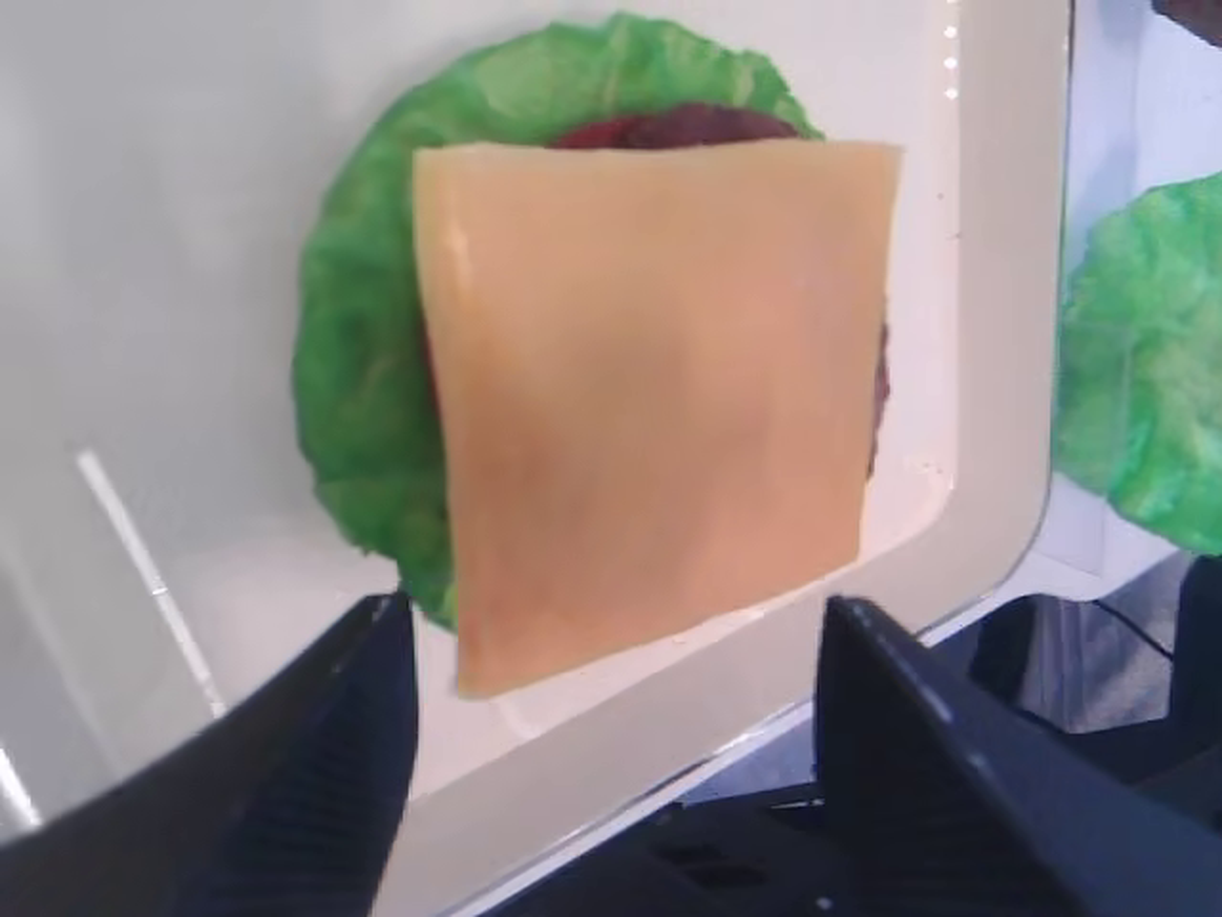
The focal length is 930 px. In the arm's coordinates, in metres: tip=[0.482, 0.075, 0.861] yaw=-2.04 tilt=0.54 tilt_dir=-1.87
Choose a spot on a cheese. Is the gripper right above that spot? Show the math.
Cheese: at (652, 383)
Spot straight below the gripper: (513, 544)
Error right in the picture: about 0.025 m
Error up in the picture: about 0.023 m
Picture right, in the arm's axes = (cos(yaw), sin(yaw)) = (cos(-2.04), sin(-2.04)) = (-0.452, -0.892)
Picture up, in the arm's axes = (-sin(yaw), cos(yaw)) = (0.892, -0.452)
Move = error right * picture right + error up * picture up = 0.025 * (-0.452, -0.892) + 0.023 * (0.892, -0.452) = (0.009, -0.033) m
Target = tip + move = (0.482, 0.075) + (0.009, -0.033) = (0.491, 0.042) m
Distance to move = sqrt(0.009^2 + (-0.033)^2) = 0.034 m
Lined up (within 0.02 m)? 0.034 >= 0.02, so no
